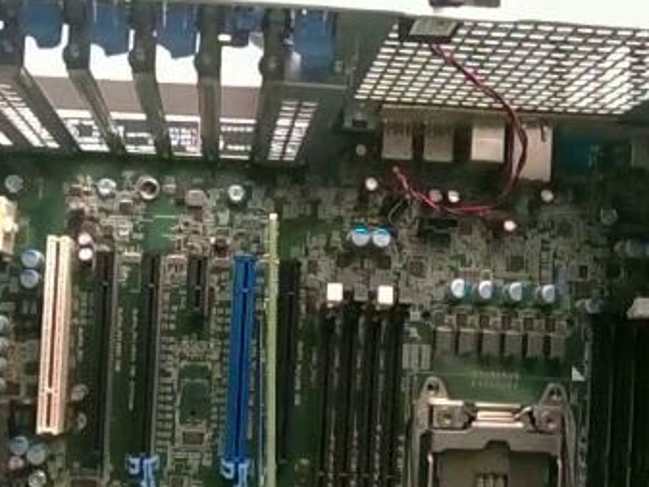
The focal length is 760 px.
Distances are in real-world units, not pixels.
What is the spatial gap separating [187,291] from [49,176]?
0.272 ft

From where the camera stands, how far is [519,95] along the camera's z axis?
0.313 metres

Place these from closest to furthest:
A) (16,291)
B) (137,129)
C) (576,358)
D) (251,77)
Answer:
(251,77), (137,129), (16,291), (576,358)

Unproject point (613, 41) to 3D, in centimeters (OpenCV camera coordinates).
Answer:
(9.0, -6.3, 26.1)

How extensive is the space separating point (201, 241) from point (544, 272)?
6.18 inches

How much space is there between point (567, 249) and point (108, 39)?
0.754 ft

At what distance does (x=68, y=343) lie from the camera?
32.6 cm

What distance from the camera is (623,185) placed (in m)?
0.372

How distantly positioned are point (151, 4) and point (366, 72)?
3.58 inches

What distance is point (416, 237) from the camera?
355 mm

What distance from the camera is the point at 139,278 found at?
330 millimetres

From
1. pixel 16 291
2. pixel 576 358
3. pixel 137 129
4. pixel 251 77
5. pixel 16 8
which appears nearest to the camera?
pixel 16 8

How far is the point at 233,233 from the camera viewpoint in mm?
344

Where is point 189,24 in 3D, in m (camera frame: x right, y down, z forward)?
(-0.040, -0.065, 0.230)

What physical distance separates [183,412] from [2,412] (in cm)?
7.9

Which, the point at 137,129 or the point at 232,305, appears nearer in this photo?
the point at 137,129

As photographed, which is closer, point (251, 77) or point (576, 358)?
point (251, 77)

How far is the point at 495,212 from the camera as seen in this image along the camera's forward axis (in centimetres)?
36.1

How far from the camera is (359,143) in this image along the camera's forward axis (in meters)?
0.355

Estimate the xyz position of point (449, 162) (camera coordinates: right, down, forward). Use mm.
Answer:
(54, -35, 351)

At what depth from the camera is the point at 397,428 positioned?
1.115ft

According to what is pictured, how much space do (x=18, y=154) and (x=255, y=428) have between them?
163 mm
